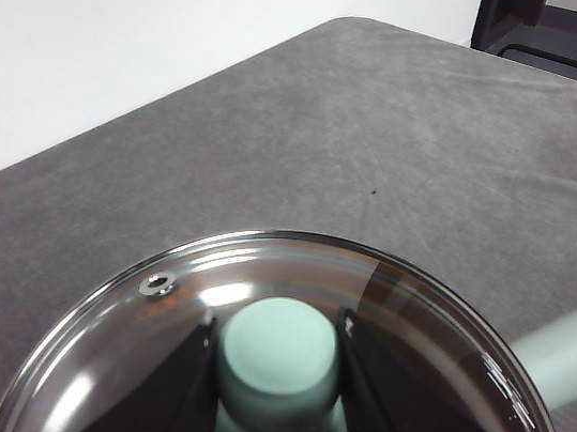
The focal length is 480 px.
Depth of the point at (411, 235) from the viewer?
Roughly 16.4 inches
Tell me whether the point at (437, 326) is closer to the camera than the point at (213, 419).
No
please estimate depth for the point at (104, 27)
Roughly 19.1 inches
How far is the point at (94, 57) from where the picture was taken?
Roughly 19.4 inches
